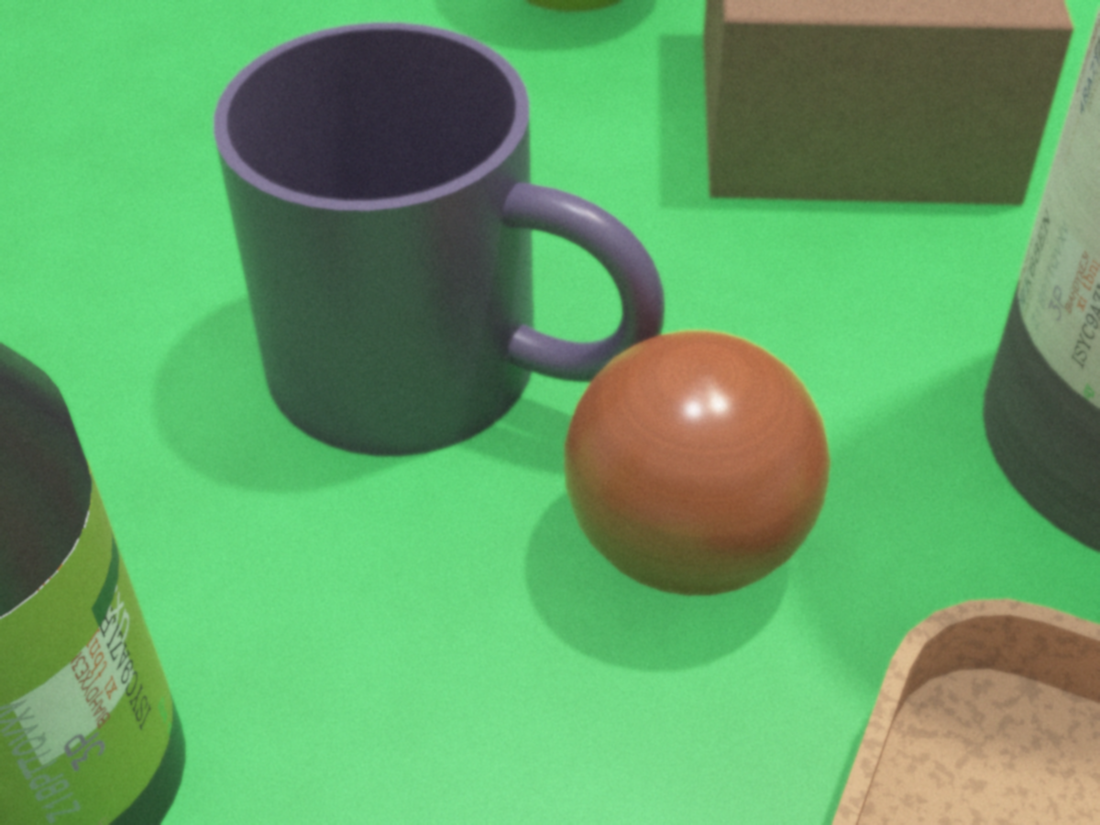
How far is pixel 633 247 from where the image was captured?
31.8 cm

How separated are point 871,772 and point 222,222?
241mm

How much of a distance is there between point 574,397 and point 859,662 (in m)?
0.10

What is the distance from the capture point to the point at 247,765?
11.91 inches

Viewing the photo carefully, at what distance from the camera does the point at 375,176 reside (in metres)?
0.38

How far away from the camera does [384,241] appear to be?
1.014 ft

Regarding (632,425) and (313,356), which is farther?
(313,356)

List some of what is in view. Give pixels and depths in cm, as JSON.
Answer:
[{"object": "box", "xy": [880, 98], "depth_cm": 39.6}]

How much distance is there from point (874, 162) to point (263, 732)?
22.6cm

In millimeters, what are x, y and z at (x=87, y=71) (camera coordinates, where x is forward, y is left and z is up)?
(470, 146, 108)

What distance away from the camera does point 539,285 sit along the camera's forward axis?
400mm

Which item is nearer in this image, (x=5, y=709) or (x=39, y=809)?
(x=5, y=709)

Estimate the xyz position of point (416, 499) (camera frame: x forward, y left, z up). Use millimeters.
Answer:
(350, 31, -20)

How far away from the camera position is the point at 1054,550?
0.34 meters

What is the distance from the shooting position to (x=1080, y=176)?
0.30 m

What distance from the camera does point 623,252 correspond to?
317mm

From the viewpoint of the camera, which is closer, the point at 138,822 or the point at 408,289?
the point at 138,822

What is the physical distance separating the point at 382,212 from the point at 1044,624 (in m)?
0.16
